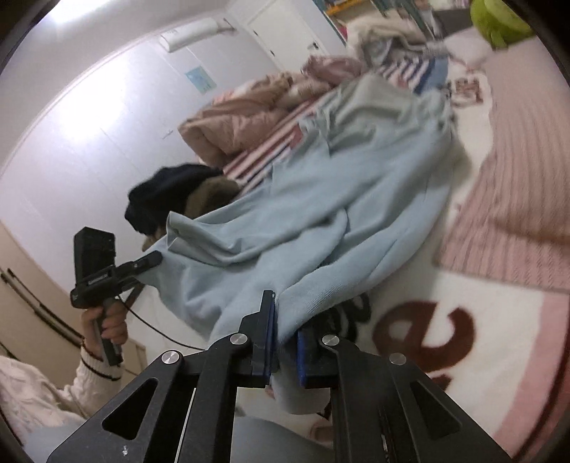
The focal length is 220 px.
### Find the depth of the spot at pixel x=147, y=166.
2.10 m

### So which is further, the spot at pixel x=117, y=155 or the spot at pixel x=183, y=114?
The spot at pixel x=183, y=114

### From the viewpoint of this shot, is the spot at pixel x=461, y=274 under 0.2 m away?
Yes

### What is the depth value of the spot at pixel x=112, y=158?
1.81 m

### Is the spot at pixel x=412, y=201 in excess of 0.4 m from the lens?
No

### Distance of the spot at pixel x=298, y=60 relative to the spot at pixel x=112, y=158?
3.00 m

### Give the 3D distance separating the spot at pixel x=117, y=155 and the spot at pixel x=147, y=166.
0.43 m

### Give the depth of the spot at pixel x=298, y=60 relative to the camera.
2.58 m

